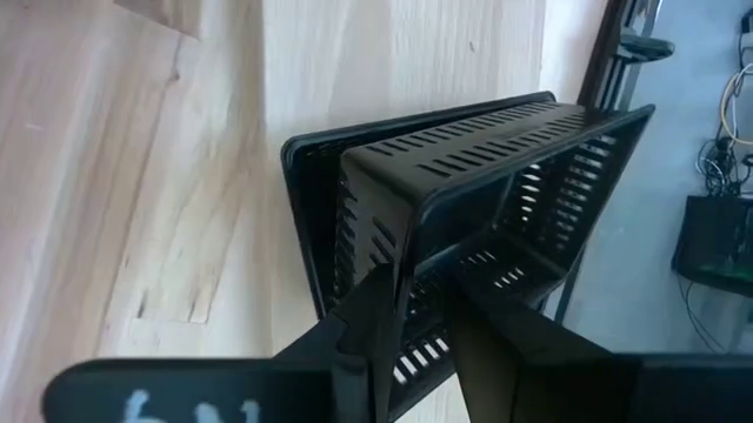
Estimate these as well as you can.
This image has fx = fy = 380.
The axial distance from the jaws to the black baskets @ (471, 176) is 0.5 inches.
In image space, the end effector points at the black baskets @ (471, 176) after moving up.
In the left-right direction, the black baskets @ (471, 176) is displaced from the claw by 0.7 inches right.
